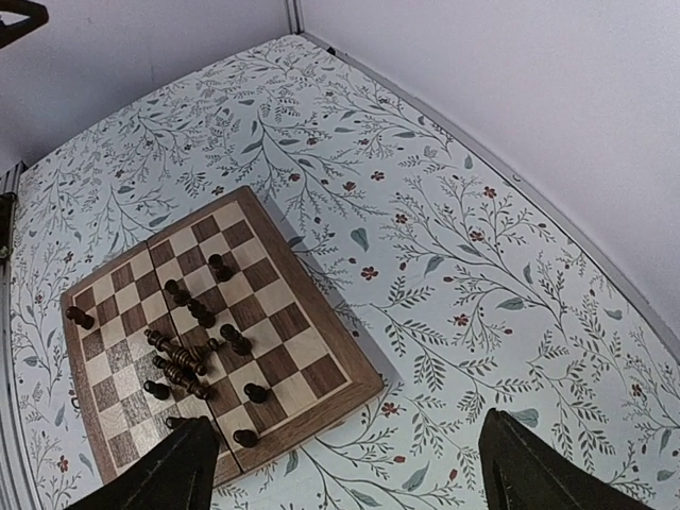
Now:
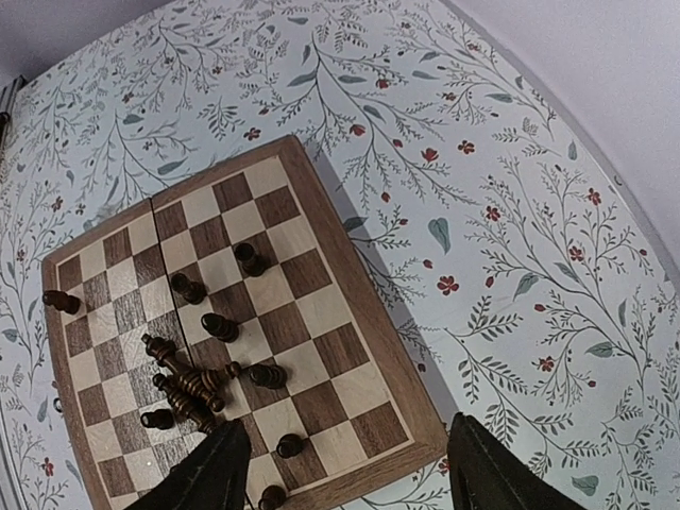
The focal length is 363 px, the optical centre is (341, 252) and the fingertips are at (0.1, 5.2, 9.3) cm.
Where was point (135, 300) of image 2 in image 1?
[138, 310]
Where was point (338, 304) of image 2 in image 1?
[284, 291]
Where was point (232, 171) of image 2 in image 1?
[204, 215]
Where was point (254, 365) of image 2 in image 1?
[227, 340]
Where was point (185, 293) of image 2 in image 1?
[175, 294]
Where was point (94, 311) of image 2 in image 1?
[105, 324]
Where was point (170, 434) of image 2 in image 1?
[166, 403]
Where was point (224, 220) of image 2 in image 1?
[201, 248]
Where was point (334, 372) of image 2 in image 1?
[285, 337]
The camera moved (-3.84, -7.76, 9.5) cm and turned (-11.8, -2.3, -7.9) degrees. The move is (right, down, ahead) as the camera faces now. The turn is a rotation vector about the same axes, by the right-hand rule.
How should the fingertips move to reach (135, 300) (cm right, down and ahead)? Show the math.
In image 1: (138, 310)
Lens distortion: large, but it mostly cancels out here
Without the rotation = (138, 310) rotated by (11.8, 2.3, 7.9) degrees = (157, 208)
Shift in y = 208 - 300 = -92 px
Pixels from centre = 208 - 252 = -44 px
Depth = (focal length * move down - pixels from centre * move ahead) / shift = (363 * (-7.76) - (-44) * 9.5) / (-92) = (-2816.88 - (-418)) / (-92) = -2398.88 / (-92) = 26.1 cm
Right of the camera: about -16.8 cm
Down from the camera: about 3.9 cm
From the fingertips = (right, down, depth) - fingertips = (-16.8, 3.9, 26.1) - (0.1, 5.2, 9.3) = (-16.9, -1.3, 16.8) cm
Would closing now pinch that exact spot? no
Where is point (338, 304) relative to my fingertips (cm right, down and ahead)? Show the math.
In image 1: (284, 291)
Lens distortion: small
Without the rotation = (284, 291) rotated by (11.8, 2.3, 7.9) degrees = (299, 209)
Shift in y = 209 - 304 = -95 px
Pixels from centre = 209 - 252 = -43 px
Depth = (focal length * move down - pixels from centre * move ahead) / shift = (363 * (-7.76) - (-43) * 9.5) / (-95) = (-2816.88 - (-408.5)) / (-95) = -2408.38 / (-95) = 25.4 cm
Right of the camera = (x - centre x) * depth / focal length = (338 - 341) * 25.4 / 363 = -0.2 cm
Down from the camera = (y - centre y) * depth / focal length = (304 - 252) * 25.4 / 363 = 3.6 cm
From the fingertips = (right, down, depth) - fingertips = (-0.2, 3.6, 25.4) - (0.1, 5.2, 9.3) = (-0.3, -1.6, 16.1) cm
Would closing now pinch that exact spot? no
